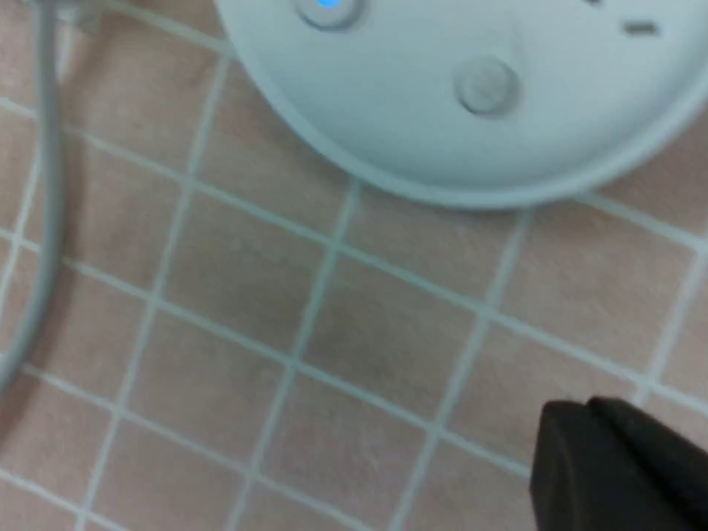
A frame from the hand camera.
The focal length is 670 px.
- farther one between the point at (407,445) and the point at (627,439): point at (407,445)
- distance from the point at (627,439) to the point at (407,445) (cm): 11.0
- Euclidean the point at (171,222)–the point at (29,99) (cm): 5.8
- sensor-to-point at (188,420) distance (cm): 21.4
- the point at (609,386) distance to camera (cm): 20.0
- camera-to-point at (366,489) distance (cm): 21.2
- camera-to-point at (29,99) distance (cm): 20.4
